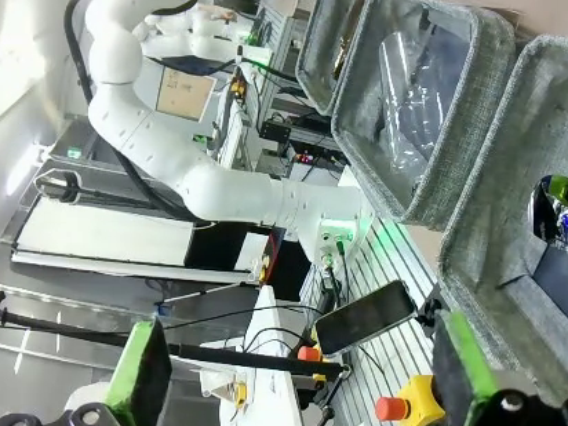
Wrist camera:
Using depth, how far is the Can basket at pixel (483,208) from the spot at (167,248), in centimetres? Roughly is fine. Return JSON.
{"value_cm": 379}
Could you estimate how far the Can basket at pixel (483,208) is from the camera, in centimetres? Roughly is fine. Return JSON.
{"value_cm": 40}
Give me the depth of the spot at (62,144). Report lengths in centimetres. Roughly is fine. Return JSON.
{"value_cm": 507}
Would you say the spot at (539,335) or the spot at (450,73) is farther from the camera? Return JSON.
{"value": "spot at (450,73)"}
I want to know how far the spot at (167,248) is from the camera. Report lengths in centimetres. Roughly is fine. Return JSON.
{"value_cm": 402}
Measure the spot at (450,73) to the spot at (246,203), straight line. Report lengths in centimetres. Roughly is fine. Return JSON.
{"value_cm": 56}
